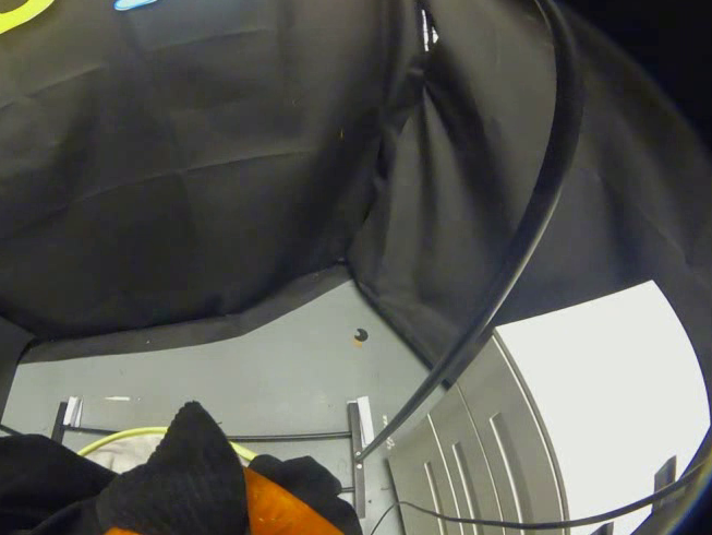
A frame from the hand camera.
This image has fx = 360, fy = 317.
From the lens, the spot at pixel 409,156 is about 38.5 inches away.
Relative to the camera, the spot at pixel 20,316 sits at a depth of 25.7 inches.
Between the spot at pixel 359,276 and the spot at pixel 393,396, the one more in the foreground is the spot at pixel 393,396.
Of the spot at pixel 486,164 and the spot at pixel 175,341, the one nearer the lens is the spot at pixel 486,164.
